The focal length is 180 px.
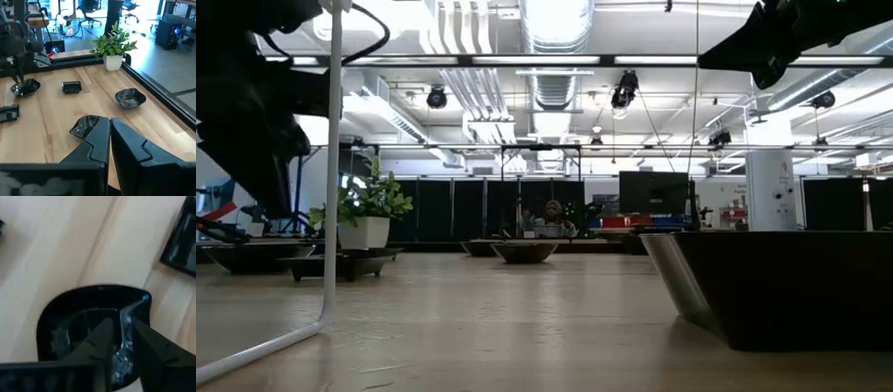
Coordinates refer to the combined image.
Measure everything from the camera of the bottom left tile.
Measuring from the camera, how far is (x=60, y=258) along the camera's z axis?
6.25 inches

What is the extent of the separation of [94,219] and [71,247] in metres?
0.033

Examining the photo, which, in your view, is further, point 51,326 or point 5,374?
point 51,326

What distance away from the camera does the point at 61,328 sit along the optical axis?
0.460 feet

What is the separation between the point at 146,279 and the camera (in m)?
0.153

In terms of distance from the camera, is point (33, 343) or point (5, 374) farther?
point (33, 343)

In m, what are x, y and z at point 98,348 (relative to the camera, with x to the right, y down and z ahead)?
(0.000, 0.021, 0.068)

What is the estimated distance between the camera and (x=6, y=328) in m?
0.163

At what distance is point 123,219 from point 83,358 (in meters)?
0.131

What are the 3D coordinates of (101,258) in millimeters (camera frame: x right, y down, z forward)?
(4, -31, 156)

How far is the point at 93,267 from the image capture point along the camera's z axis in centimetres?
15.6

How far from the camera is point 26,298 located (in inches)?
6.35

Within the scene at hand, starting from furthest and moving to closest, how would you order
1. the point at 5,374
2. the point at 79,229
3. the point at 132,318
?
the point at 79,229 → the point at 132,318 → the point at 5,374

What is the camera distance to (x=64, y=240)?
15.8 cm

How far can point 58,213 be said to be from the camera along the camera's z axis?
0.158 metres

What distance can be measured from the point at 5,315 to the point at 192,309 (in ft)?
0.547

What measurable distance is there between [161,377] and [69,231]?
137 mm

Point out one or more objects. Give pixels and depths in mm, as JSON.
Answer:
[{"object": "rounded black dish", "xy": [79, 324], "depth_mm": 140}]
